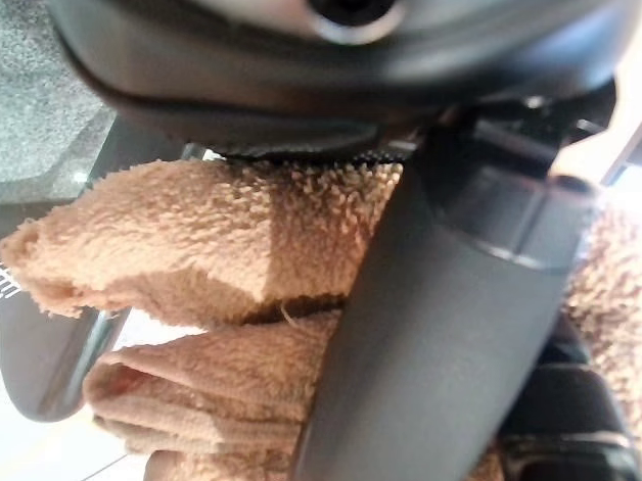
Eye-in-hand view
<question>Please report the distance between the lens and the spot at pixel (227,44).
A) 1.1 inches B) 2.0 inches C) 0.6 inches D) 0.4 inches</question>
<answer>B</answer>
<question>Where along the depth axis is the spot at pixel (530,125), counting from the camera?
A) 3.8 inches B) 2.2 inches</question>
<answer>B</answer>
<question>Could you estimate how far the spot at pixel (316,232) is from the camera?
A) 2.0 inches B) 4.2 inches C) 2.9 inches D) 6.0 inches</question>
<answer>C</answer>
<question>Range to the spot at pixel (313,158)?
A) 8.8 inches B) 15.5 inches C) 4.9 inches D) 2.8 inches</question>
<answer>D</answer>
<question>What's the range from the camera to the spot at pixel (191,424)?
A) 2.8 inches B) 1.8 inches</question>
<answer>A</answer>
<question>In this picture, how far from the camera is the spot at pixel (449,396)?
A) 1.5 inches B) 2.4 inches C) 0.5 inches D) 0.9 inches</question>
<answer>B</answer>
